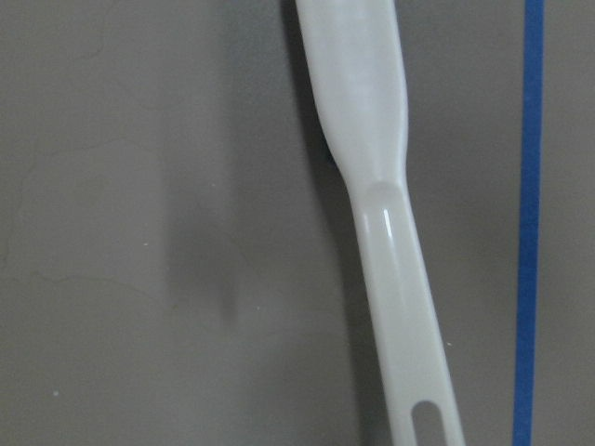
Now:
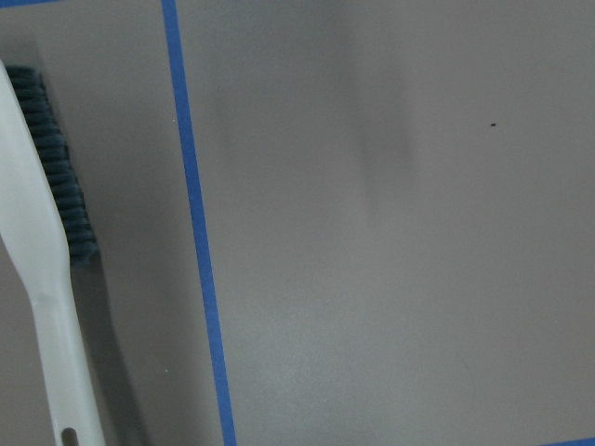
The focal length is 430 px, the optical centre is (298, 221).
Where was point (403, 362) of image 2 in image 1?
out of view
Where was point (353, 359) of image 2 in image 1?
out of view
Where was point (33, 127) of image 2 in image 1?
out of view
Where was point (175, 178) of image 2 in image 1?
[507, 67]
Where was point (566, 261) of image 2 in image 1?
out of view
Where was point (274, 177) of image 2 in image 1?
out of view
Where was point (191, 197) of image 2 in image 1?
[525, 97]
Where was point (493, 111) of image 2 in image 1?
out of view
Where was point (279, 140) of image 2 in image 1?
out of view
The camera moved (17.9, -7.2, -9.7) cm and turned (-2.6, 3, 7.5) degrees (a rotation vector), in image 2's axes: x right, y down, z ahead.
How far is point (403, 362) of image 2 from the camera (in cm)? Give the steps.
In image 1: out of view, so can't triangulate
Estimated depth ~ 34.2 cm
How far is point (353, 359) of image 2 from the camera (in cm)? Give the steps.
In image 1: out of view, so can't triangulate
Estimated depth ~ 34.0 cm
